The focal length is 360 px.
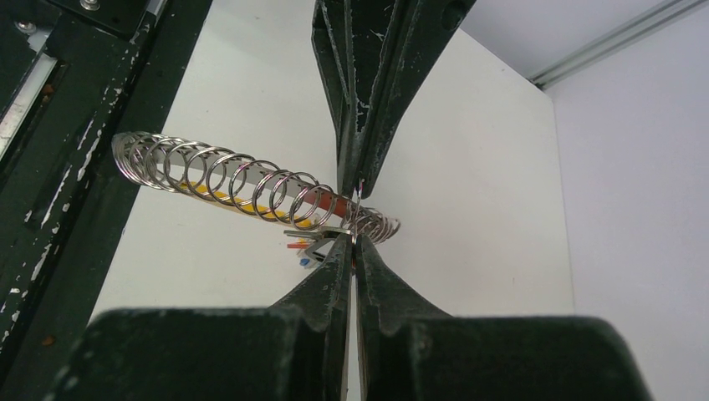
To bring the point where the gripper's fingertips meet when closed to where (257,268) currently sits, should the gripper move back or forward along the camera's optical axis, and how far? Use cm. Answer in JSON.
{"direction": "forward", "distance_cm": 19.8}

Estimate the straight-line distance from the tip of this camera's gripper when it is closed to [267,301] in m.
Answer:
0.227

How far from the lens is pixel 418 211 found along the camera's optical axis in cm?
49.1

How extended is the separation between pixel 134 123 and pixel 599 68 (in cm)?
85.0

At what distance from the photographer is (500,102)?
2.252 feet

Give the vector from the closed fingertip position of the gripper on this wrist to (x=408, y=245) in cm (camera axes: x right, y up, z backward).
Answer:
(6.7, -4.0, -31.6)

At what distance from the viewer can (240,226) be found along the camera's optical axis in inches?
13.73

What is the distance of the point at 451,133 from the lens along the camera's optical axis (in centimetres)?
57.6

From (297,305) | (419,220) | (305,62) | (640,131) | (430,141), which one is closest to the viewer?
(297,305)

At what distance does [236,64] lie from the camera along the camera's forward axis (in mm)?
394

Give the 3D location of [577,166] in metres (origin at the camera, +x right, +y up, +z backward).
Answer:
(0.446, 0.069, -0.724)

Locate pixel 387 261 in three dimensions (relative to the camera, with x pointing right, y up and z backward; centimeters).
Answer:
(3.6, -7.4, -44.0)

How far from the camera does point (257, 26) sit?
0.423 metres

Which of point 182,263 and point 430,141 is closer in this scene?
point 182,263

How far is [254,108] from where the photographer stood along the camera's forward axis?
0.392m

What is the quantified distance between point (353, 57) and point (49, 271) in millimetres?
287

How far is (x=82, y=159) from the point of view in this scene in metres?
0.290

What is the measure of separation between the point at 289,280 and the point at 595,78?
0.762 metres

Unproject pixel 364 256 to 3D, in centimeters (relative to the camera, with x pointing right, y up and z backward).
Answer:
(0.2, -1.8, -11.4)

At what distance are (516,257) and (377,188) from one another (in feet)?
0.945

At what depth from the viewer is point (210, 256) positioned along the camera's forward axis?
0.327 meters

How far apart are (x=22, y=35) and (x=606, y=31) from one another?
911 millimetres

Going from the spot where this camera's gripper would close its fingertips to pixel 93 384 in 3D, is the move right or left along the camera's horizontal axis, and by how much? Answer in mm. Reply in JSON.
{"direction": "left", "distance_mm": 20}

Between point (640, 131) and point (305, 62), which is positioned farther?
point (640, 131)

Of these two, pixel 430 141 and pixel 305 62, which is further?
pixel 430 141

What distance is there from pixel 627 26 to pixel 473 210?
519mm

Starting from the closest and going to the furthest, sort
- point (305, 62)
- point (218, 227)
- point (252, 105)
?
point (218, 227), point (252, 105), point (305, 62)
